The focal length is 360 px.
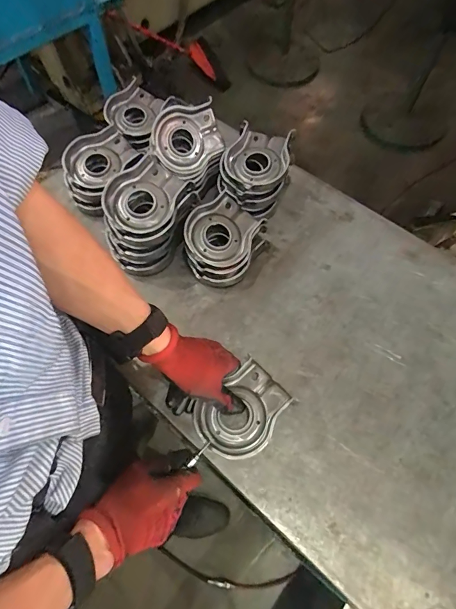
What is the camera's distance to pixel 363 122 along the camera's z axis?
2.077 meters

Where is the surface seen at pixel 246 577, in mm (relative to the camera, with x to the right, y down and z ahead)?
(53, 766, 1005)

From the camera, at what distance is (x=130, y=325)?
0.355 metres

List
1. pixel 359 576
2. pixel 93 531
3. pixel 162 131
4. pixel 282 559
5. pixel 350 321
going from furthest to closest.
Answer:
1. pixel 282 559
2. pixel 162 131
3. pixel 350 321
4. pixel 359 576
5. pixel 93 531

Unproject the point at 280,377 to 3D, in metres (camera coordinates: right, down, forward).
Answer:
(0.075, 0.104, 0.506)

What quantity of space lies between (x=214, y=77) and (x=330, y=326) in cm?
203.5

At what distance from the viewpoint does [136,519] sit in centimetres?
37.8

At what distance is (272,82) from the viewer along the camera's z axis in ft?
7.605

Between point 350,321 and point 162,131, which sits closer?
point 350,321

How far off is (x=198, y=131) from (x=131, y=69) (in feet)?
5.445

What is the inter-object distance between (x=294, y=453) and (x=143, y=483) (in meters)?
0.192

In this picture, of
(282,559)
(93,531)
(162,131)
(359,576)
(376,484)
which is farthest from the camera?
(282,559)

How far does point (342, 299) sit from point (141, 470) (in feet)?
1.244

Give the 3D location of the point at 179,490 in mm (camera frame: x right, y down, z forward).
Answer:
(-55, 207, 400)

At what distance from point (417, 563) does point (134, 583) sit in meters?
0.915

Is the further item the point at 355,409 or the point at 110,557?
the point at 355,409

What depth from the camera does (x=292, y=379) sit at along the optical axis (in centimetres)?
50.8

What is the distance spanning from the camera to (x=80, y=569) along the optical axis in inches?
12.80

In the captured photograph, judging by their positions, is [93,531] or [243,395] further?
[243,395]

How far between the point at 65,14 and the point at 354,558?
4.453 ft

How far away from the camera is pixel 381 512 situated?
433 mm

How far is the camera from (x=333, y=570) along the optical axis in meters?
0.405

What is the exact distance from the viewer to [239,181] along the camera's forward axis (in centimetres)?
58.8
